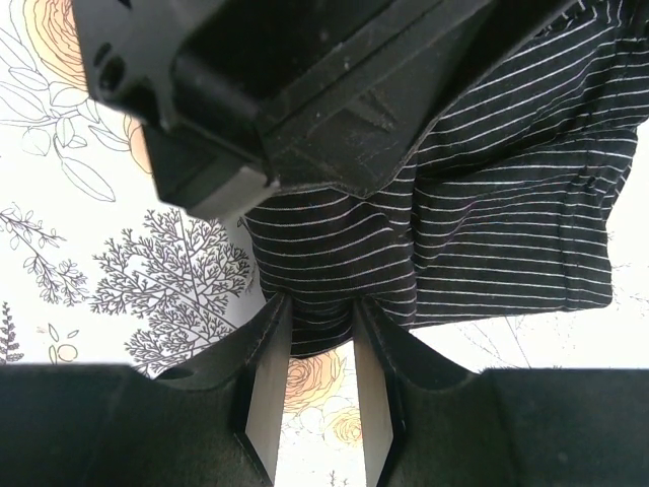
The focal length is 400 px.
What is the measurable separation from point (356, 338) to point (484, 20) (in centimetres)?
9.3

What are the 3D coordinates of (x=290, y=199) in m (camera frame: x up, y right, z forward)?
(0.014, -0.010, 0.116)

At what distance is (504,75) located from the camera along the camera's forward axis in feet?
0.424

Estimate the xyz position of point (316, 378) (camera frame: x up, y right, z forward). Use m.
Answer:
(-0.058, -0.004, 0.175)

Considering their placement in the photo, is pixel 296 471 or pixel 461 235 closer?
pixel 461 235

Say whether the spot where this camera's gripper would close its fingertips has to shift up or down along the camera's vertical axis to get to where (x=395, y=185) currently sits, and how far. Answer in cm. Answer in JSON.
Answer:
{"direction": "up", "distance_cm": 3.9}

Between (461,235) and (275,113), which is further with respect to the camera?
(461,235)

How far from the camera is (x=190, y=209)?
0.042 meters

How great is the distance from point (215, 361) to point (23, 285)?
0.107 metres

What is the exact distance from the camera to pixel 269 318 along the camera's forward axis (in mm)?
111

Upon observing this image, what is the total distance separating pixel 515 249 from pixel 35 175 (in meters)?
0.173

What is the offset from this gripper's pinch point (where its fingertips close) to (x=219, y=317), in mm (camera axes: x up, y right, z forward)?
(-8, -41, 10)

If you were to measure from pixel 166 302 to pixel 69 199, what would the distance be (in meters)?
0.050

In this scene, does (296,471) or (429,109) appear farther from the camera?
(296,471)

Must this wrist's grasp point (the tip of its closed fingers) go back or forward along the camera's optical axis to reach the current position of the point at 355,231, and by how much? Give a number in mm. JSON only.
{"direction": "back", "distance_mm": 23}

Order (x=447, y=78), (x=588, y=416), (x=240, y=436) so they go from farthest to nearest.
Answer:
(x=447, y=78), (x=240, y=436), (x=588, y=416)

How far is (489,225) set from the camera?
0.492 ft

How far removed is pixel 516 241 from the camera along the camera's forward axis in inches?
5.95

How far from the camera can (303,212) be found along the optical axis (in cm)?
11.9

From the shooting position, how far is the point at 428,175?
14.3 centimetres

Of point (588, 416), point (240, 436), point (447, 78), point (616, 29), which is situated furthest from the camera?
point (616, 29)

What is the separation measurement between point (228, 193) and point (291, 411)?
0.157m

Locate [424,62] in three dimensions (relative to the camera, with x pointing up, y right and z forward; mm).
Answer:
(37, 20, 78)

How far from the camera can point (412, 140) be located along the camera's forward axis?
0.106 meters

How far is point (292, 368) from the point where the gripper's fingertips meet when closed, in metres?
0.042

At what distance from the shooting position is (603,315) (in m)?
0.194
